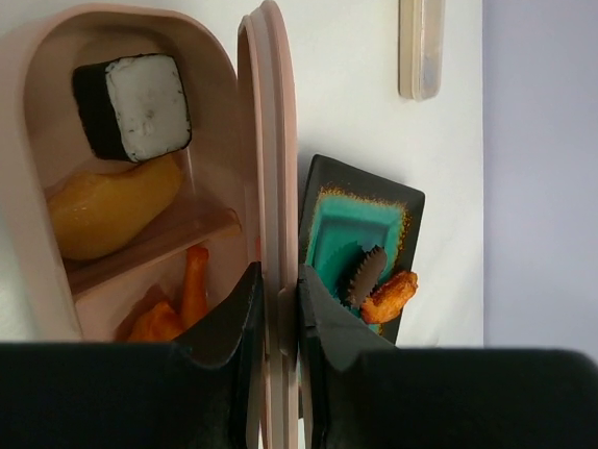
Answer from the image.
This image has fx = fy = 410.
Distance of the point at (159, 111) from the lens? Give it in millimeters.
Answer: 151 mm
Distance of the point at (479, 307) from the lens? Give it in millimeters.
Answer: 859 mm
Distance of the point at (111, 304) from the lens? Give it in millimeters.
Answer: 173 mm
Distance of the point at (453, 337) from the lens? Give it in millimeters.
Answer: 738 mm
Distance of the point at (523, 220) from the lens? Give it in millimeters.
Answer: 715 mm
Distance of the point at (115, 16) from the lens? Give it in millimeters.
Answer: 146 mm
